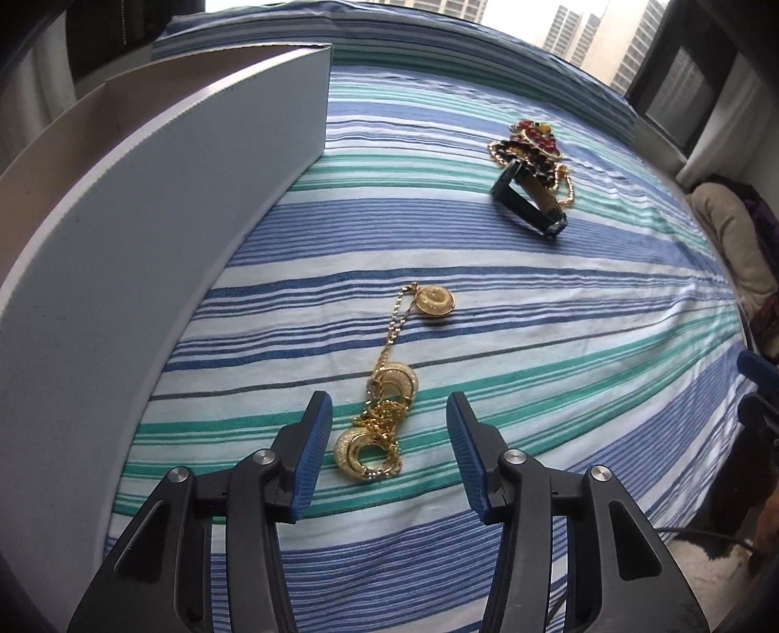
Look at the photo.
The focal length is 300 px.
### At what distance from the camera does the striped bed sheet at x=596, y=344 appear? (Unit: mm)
Approx. 176 mm.

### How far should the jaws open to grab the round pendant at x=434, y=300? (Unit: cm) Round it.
Approx. 2 cm.

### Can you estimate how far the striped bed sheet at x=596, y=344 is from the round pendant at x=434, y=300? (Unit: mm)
Approx. 127 mm.

